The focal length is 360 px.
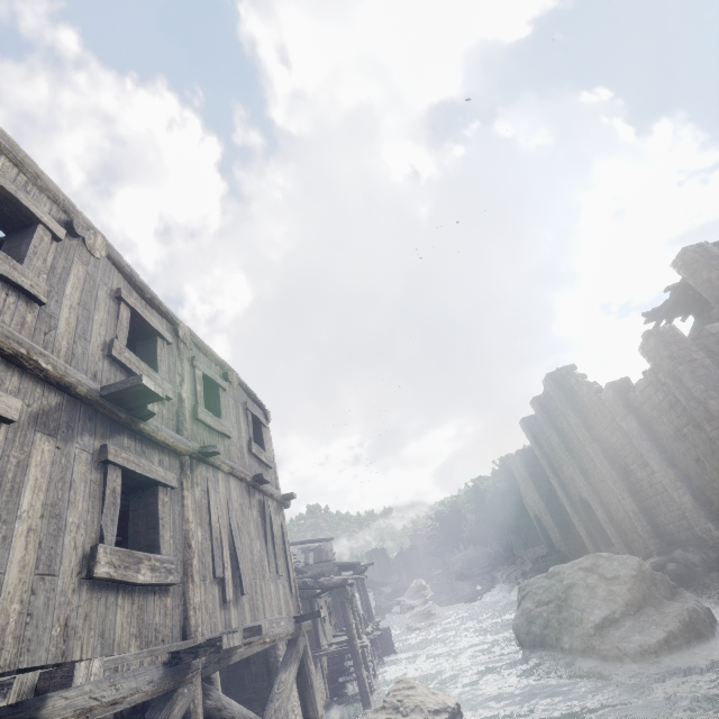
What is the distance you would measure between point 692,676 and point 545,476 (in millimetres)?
28335

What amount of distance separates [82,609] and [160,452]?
2261 millimetres

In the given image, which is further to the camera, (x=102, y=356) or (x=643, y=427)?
(x=643, y=427)

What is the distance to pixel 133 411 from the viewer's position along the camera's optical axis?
15.3ft

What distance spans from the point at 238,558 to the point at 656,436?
21.6m

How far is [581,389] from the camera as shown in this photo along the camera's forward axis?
24078 millimetres

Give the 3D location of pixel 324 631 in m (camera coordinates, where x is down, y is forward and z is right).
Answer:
(15.12, 19.95, -1.96)

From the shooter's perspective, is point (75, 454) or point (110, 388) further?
point (110, 388)

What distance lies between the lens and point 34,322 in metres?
3.90

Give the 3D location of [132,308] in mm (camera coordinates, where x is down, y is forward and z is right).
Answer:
(-829, 5828, -3688)

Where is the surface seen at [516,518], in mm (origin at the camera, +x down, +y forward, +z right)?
(20617, 46625, 20326)

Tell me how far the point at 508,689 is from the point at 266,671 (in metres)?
10.1

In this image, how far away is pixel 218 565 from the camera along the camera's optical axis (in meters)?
5.57

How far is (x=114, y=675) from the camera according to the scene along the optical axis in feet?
10.8

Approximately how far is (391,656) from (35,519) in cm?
3117

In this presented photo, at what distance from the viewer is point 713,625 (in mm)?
11867

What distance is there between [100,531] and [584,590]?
699 inches

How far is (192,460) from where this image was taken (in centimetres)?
602

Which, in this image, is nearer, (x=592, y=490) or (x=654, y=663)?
(x=654, y=663)

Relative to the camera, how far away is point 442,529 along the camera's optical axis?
71.6m

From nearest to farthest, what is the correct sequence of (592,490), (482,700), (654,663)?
(654,663)
(482,700)
(592,490)

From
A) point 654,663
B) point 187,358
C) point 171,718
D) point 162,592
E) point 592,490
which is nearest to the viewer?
point 171,718

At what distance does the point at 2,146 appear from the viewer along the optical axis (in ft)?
14.2
